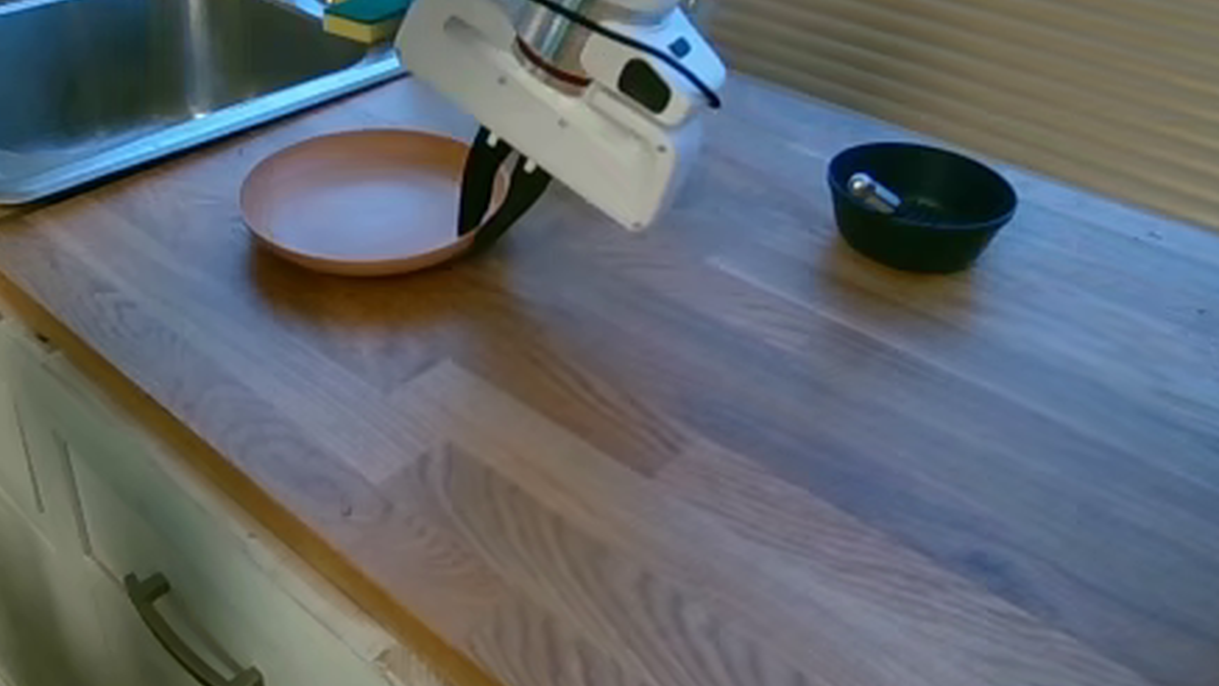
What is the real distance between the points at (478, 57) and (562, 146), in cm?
7.4
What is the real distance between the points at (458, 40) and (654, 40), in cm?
12.6
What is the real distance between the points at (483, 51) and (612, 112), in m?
0.090
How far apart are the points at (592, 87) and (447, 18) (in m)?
0.102
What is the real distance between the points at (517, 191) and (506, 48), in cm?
9.2
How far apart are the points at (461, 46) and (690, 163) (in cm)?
15.4
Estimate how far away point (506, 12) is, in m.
0.636
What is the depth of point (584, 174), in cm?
64.8
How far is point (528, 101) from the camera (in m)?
0.650
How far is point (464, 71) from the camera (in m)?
0.667
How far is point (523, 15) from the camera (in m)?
0.607
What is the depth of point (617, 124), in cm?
62.6
